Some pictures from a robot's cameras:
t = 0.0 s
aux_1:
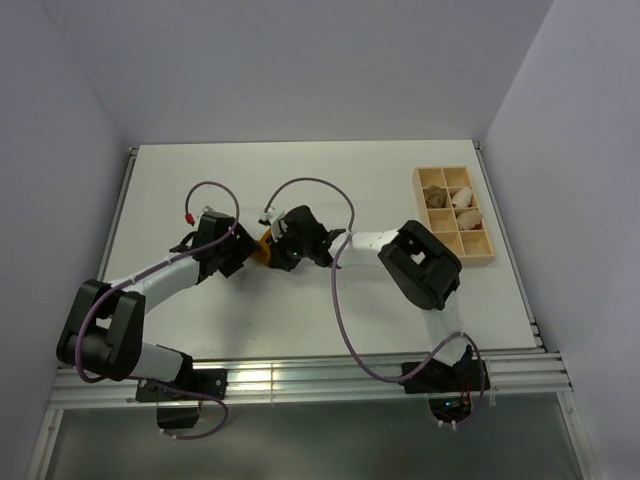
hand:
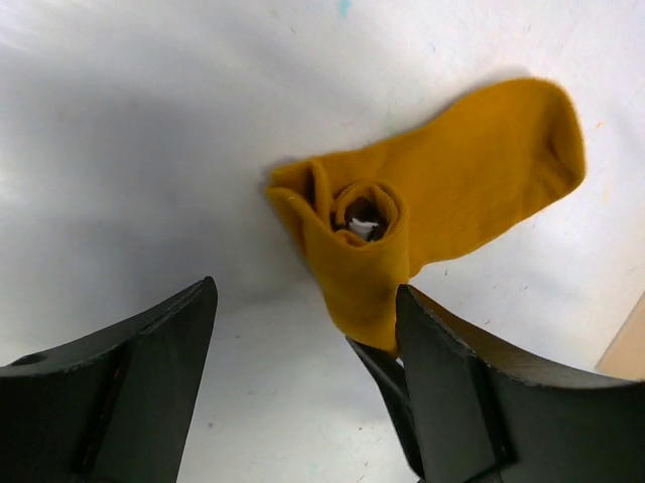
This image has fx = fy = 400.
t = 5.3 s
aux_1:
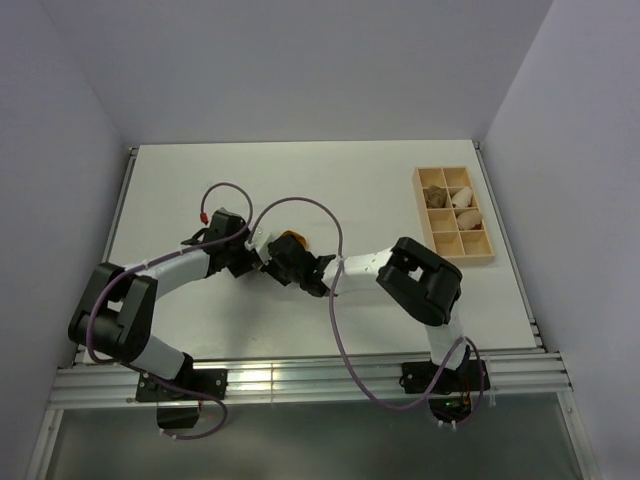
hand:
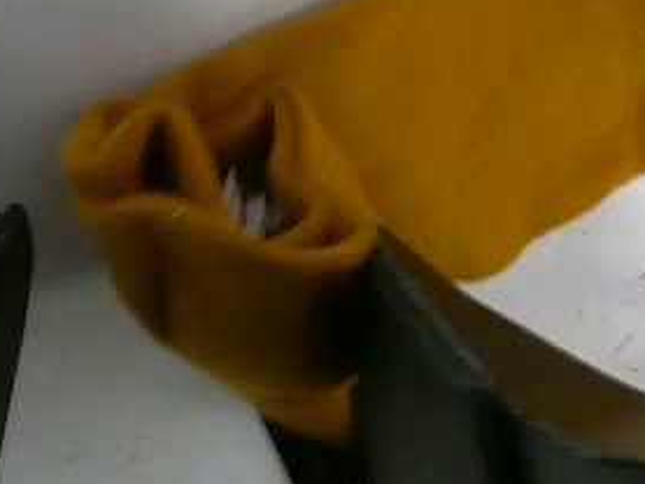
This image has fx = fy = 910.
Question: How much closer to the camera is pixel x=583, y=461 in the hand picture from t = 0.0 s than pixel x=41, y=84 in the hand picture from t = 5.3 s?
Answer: 3.6 inches

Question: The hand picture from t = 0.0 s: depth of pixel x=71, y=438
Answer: 2.6 inches

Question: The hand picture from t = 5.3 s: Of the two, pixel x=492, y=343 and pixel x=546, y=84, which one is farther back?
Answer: Pixel x=546, y=84

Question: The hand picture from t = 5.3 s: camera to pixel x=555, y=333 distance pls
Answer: 10.8 inches

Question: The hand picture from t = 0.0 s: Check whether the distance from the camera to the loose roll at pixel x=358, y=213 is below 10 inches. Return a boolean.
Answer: True

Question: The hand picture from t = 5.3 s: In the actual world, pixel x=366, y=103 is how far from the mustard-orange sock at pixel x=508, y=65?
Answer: 1.3 inches

